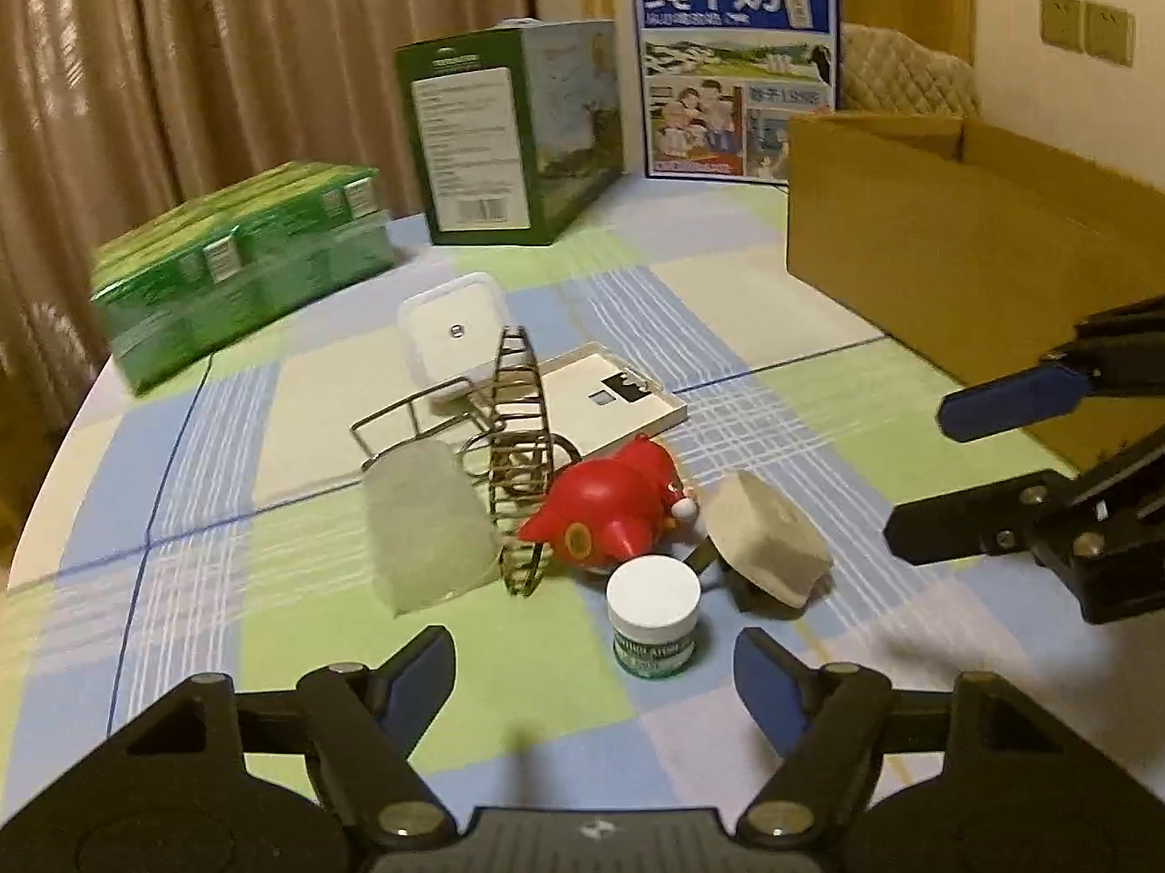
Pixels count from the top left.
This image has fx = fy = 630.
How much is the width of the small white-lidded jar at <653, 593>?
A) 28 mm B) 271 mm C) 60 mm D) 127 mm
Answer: A
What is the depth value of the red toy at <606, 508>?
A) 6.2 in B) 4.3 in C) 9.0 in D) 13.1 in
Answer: C
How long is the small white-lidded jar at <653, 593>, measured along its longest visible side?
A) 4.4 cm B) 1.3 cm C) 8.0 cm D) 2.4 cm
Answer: A
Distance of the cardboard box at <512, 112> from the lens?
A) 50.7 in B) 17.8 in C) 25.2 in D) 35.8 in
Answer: B
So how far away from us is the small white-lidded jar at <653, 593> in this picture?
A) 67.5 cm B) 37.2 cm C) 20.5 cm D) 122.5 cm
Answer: C
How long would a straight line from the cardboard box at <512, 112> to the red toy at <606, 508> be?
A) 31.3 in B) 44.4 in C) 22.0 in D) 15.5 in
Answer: D
